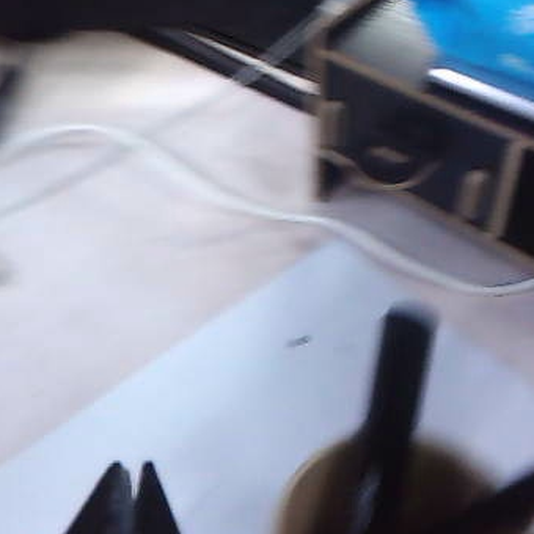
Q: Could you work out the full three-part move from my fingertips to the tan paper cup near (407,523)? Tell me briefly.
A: 0.074 metres to the right, 0.135 metres down and 0.085 metres forward from the fingertips.
